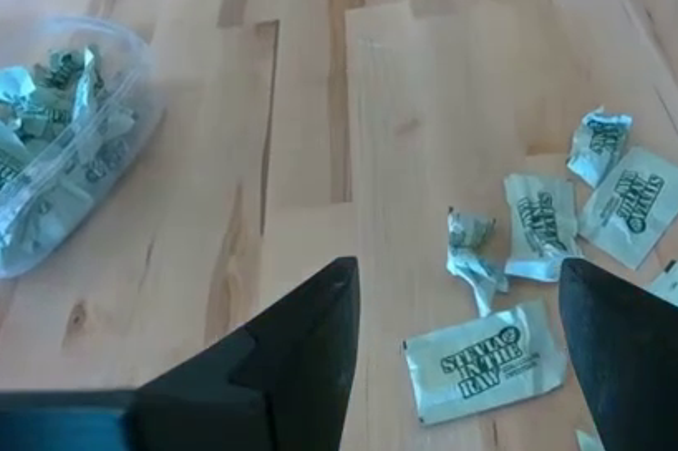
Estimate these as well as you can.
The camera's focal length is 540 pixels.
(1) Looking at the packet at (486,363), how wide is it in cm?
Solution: 3.3
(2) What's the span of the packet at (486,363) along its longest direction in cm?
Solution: 5.8
